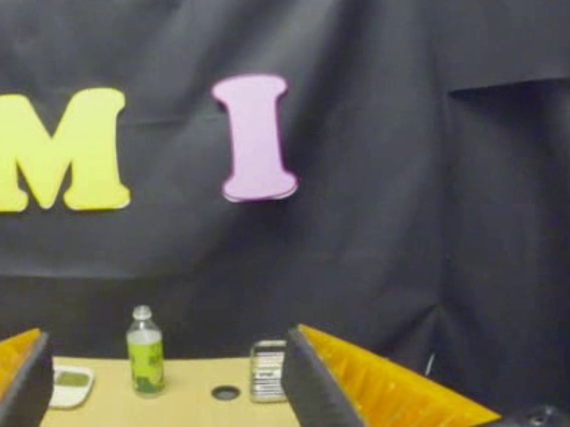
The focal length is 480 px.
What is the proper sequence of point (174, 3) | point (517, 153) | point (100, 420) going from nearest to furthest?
point (100, 420) → point (517, 153) → point (174, 3)

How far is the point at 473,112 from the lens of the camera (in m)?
1.007

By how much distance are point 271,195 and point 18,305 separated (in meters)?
0.668

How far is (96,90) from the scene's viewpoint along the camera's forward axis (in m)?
0.981

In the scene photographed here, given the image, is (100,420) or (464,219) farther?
(464,219)

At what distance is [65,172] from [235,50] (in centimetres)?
51.6

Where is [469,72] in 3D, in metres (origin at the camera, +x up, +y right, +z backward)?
(0.342, 0.442, -0.982)

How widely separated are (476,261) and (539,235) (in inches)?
8.34

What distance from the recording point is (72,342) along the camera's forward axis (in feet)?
3.290

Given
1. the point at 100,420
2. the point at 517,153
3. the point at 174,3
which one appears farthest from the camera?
the point at 174,3

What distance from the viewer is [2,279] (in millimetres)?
949

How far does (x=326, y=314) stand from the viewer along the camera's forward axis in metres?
1.124

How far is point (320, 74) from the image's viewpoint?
1.037 meters

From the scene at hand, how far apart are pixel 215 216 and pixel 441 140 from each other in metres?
0.590

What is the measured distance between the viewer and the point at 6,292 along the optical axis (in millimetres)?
954

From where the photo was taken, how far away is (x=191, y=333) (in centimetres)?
106.8

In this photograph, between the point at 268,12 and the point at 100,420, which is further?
the point at 268,12

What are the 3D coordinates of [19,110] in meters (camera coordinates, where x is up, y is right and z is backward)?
(0.270, -0.619, -0.950)

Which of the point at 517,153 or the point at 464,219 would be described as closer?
the point at 517,153

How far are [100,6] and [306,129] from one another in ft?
1.974

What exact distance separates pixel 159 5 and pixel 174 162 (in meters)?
0.439

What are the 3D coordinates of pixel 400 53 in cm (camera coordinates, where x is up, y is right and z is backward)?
(42.9, 30.3, -107.7)

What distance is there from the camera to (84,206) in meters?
0.994
